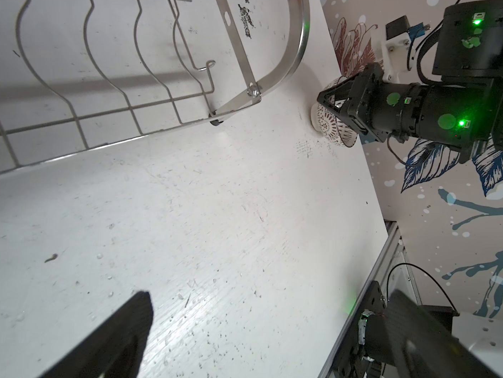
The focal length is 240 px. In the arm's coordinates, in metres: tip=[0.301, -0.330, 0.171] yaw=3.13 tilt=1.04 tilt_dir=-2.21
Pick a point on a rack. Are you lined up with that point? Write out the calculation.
Rack: at (16, 116)
Where the gripper would land if lowered vertically: (131, 274)
Gap right in the image ≈ -0.090 m
Gap up in the image ≈ 0.101 m
Image right, in the arm's axes = (cos(yaw), sin(yaw)) = (cos(3.13), sin(3.13)) = (-1.000, 0.012)
Image up, in the arm's axes = (-sin(yaw), cos(yaw)) = (-0.012, -1.000)
Move = gap right × image right + gap up × image up = -0.090 × (-1.000, 0.012) + 0.101 × (-0.012, -1.000) = (0.089, -0.102) m
Goal = tip + move = (0.301, -0.330) + (0.089, -0.102) = (0.390, -0.432) m
Length of the move = √(0.089² + (-0.102)²) = 0.135 m
Lined up (within 0.02 m)? 0.135 ≥ 0.02, so no
